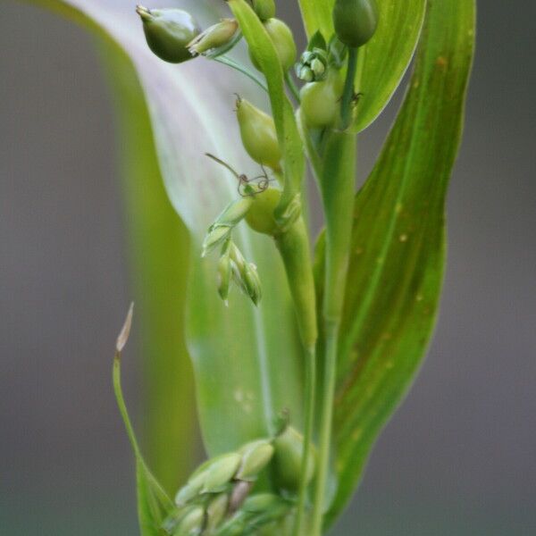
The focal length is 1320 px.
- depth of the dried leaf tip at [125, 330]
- 17.0 centimeters.
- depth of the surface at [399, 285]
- 20.2 centimeters.
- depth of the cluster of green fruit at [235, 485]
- 17.8 centimeters.
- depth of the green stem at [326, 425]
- 18.3 centimeters.
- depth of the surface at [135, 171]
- 26.2 centimeters.
